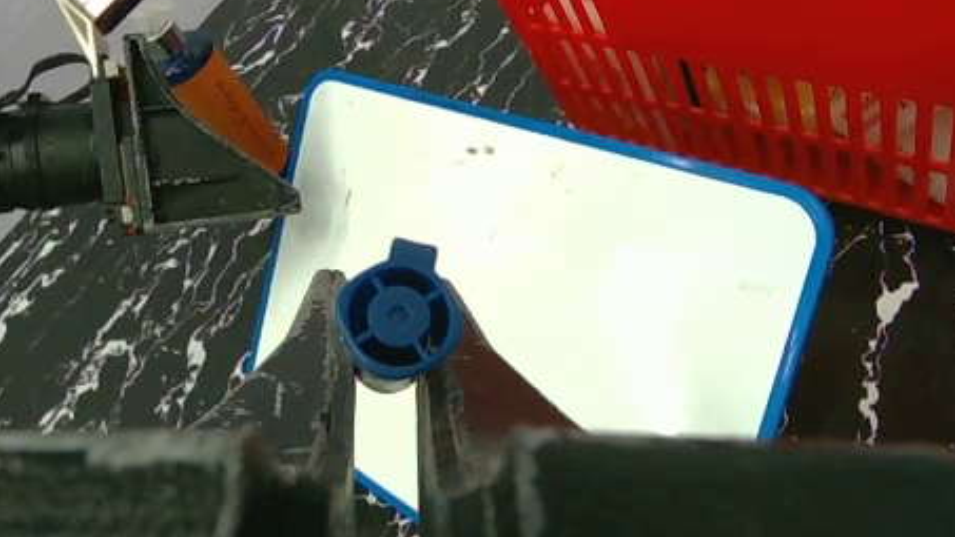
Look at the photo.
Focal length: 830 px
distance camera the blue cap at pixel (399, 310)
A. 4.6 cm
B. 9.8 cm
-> B.
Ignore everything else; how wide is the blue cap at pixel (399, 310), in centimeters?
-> 1.4 cm
